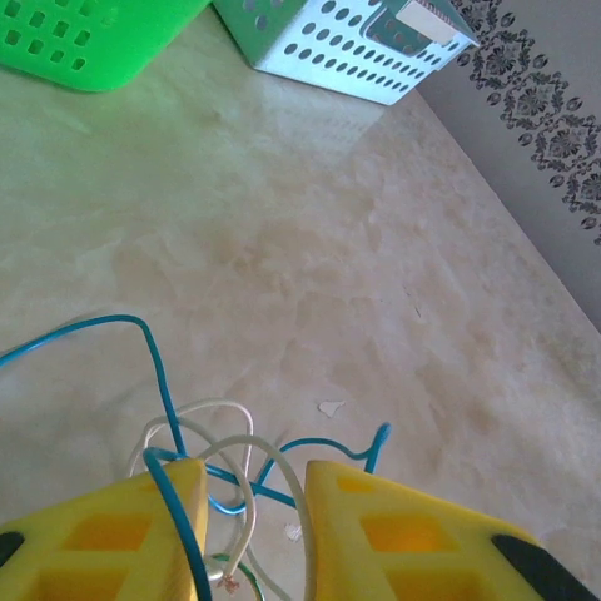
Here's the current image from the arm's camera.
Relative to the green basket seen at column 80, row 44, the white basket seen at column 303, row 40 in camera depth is farther.
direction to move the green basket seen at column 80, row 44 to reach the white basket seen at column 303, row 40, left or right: right
